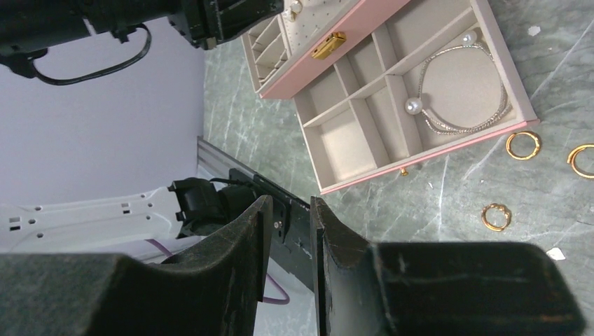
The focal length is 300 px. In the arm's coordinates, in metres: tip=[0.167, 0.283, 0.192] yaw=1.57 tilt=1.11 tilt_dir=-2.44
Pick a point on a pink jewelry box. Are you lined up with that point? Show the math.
Pink jewelry box: at (349, 90)
Going straight down, the gripper lands at: (465, 173)
Offset right in the image ≈ -0.105 m
Offset up in the image ≈ 0.078 m
Image right, in the arm's axes = (cos(yaw), sin(yaw)) = (cos(1.57), sin(1.57)) = (0.001, 1.000)
Image up, in the arm's axes = (-sin(yaw), cos(yaw)) = (-1.000, 0.001)
Move = offset right × image right + offset up × image up = -0.105 × (0.001, 1.000) + 0.078 × (-1.000, 0.001) = (-0.078, -0.105) m
Target = tip + move = (0.167, 0.283) + (-0.078, -0.105) = (0.089, 0.178) m
Length of the move = √((-0.078)² + (-0.105)²) = 0.131 m
Lined up (within 0.02 m)? 0.131 ≥ 0.02, so no
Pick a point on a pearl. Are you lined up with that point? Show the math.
Pearl: at (413, 105)
Going straight down, the gripper lands at: (465, 173)
Offset right in the image ≈ -0.036 m
Offset up in the image ≈ 0.059 m
Image right, in the arm's axes = (cos(yaw), sin(yaw)) = (cos(1.57), sin(1.57)) = (0.001, 1.000)
Image up, in the arm's axes = (-sin(yaw), cos(yaw)) = (-1.000, 0.001)
Move = offset right × image right + offset up × image up = -0.036 × (0.001, 1.000) + 0.059 × (-1.000, 0.001) = (-0.059, -0.036) m
Target = tip + move = (0.167, 0.283) + (-0.059, -0.036) = (0.108, 0.247) m
Length of the move = √((-0.059)² + (-0.036)²) = 0.069 m
Lined up (within 0.02 m)? 0.069 ≥ 0.02, so no
